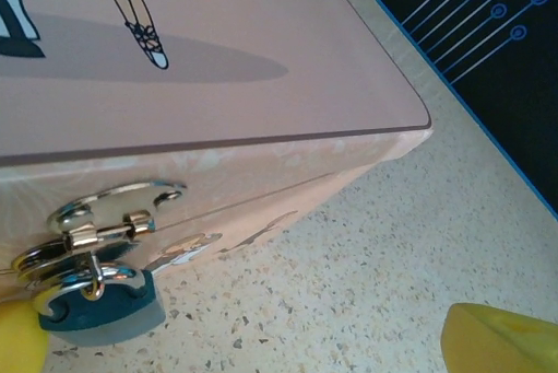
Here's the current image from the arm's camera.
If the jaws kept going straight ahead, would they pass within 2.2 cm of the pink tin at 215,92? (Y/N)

N

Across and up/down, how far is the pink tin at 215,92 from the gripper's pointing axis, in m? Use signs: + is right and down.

[-0.006, -0.048]

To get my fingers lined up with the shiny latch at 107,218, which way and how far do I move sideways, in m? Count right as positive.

-0.024

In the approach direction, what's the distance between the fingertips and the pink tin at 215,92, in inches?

0.5

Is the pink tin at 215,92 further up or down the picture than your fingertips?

up

